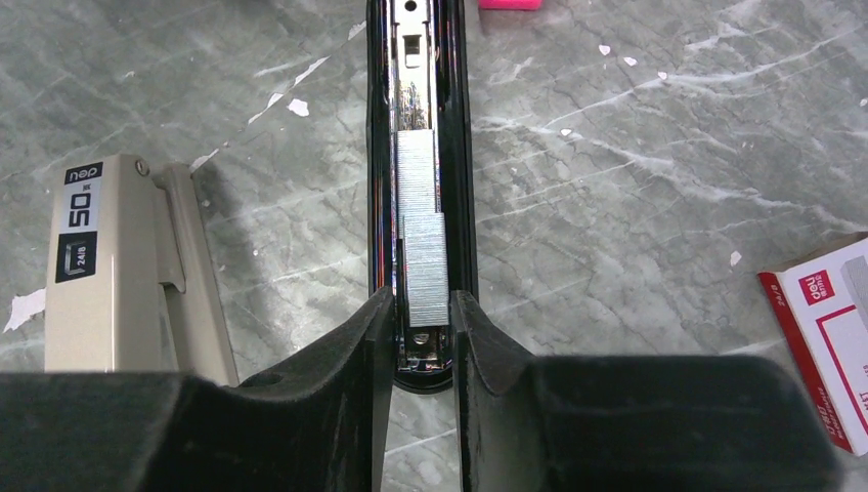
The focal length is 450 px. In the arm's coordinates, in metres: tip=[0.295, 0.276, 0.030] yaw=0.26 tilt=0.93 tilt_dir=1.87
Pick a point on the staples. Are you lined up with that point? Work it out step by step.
Staples: pixel (425, 220)
Spot straight below the gripper: (424, 299)
Gap right in the image ≈ 0.002 m
Gap up in the image ≈ 0.025 m
Image right, in the arm's axes = (cos(yaw), sin(yaw)) = (cos(0.26), sin(0.26)) = (0.966, 0.257)
Image up, in the arm's axes = (-sin(yaw), cos(yaw)) = (-0.257, 0.966)
Move = gap right · image right + gap up · image up = 0.002 · (0.966, 0.257) + 0.025 · (-0.257, 0.966) = (-0.004, 0.025) m
New position = tip + move = (0.295, 0.276) + (-0.004, 0.025) = (0.291, 0.301) m
Distance to move = √((-0.004)² + 0.025²) = 0.025 m
Lined up (within 0.02 m)? 0.025 ≥ 0.02, so no
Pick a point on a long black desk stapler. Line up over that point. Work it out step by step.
Long black desk stapler: pixel (463, 154)
Spot straight below the gripper: (424, 299)
Gap right in the image ≈ 0.013 m
Gap up in the image ≈ 0.053 m
Image right, in the arm's axes = (cos(yaw), sin(yaw)) = (cos(0.26), sin(0.26)) = (0.966, 0.257)
Image up, in the arm's axes = (-sin(yaw), cos(yaw)) = (-0.257, 0.966)
Move = gap right · image right + gap up · image up = 0.013 · (0.966, 0.257) + 0.053 · (-0.257, 0.966) = (-0.001, 0.055) m
New position = tip + move = (0.295, 0.276) + (-0.001, 0.055) = (0.294, 0.331) m
Distance to move = √((-0.001)² + 0.055²) = 0.055 m
Lined up already (within 0.02 m)? 0.055 ≥ 0.02, so no
